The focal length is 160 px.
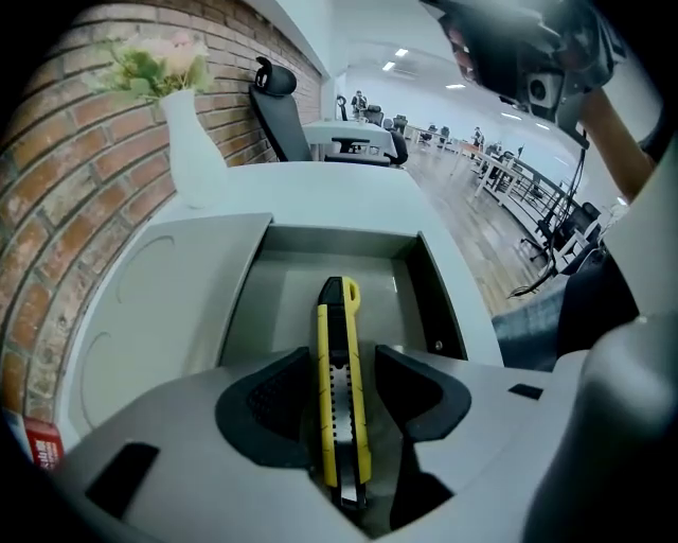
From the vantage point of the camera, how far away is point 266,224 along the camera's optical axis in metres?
0.118

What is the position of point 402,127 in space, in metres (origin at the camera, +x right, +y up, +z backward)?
(1.552, 3.611, -3.082)

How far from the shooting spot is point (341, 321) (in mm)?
101

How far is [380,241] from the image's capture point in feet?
0.459

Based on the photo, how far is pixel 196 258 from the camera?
0.304ft

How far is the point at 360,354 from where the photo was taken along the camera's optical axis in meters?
0.103

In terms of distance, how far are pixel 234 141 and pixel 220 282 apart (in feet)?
2.234

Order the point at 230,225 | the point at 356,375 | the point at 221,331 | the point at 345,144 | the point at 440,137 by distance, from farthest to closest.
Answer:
the point at 440,137, the point at 345,144, the point at 230,225, the point at 356,375, the point at 221,331

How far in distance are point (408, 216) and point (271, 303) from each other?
0.710ft

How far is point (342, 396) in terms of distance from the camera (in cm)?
8.8

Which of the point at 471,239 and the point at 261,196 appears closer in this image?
the point at 261,196

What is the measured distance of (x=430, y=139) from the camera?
11.801ft

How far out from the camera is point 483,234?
1496 mm

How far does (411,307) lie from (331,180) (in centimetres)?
27.7

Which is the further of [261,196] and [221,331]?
[261,196]

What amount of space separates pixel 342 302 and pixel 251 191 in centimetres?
27.7

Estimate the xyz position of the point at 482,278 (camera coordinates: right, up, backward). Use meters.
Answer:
(1.204, -0.065, -1.093)

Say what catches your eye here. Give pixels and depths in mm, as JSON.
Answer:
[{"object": "open box", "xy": [430, 281], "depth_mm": 115}]
